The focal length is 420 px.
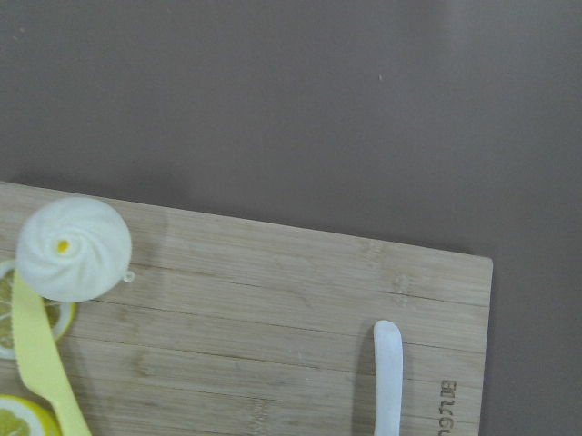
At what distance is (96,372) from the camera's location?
25.1 centimetres

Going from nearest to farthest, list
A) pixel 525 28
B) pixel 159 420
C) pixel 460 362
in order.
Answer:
1. pixel 159 420
2. pixel 460 362
3. pixel 525 28

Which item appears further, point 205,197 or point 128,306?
point 205,197

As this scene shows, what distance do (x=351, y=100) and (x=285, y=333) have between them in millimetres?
170

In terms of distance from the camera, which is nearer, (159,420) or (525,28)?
(159,420)

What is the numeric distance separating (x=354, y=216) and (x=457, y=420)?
0.149 metres

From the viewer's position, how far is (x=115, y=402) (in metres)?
0.250

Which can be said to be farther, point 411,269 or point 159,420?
point 411,269

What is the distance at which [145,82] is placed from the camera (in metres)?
0.288

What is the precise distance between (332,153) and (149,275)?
147 millimetres

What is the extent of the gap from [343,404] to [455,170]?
0.181 meters

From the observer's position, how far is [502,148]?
0.316 m

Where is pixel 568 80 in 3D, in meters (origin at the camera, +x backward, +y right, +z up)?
(-0.330, 0.217, 0.110)

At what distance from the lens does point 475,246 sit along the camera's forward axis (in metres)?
0.303

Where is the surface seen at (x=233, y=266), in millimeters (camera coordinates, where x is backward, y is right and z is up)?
(-269, -37, -29)

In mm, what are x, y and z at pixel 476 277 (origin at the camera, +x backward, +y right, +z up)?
(-287, 125, -39)

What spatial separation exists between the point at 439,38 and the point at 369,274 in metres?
0.189

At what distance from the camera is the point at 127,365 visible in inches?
9.99

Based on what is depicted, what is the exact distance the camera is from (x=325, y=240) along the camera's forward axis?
27.8cm

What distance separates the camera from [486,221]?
30.7 cm

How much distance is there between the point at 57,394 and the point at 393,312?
0.206m

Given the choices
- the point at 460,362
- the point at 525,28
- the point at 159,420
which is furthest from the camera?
the point at 525,28

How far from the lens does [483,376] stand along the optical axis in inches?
11.53
